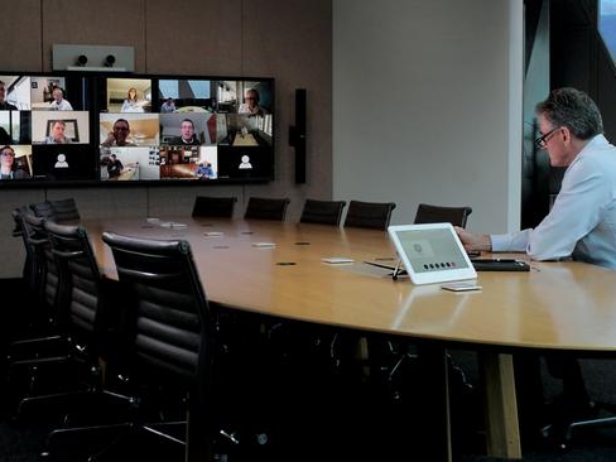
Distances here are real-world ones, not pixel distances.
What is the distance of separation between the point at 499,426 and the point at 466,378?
1847 mm

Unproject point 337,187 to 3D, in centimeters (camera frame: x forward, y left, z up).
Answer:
(955, -31, 46)

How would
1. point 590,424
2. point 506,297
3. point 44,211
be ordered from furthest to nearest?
point 44,211 > point 590,424 > point 506,297

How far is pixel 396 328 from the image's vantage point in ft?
7.92

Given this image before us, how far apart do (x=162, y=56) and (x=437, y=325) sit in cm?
701

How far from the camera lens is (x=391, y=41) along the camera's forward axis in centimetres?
939

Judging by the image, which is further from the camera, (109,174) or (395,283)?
(109,174)

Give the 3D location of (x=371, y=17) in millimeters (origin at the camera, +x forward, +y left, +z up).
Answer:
(9425, -664, 2229)

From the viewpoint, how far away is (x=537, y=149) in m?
9.76

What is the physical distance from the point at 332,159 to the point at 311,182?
336 millimetres

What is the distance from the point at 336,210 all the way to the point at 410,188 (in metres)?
3.05

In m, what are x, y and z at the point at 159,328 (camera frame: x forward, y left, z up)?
(2.98, 0.49, -0.32)

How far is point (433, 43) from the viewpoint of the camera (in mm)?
9307

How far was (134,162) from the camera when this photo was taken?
850 cm

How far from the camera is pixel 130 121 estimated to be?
8.42 metres

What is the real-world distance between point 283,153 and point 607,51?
3.67m

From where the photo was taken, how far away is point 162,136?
336 inches

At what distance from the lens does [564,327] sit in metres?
2.42

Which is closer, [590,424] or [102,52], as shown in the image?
[590,424]

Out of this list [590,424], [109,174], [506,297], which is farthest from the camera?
[109,174]

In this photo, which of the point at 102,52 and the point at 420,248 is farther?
the point at 102,52

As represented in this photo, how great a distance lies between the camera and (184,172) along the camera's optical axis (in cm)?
867

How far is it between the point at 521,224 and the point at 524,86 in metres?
1.48
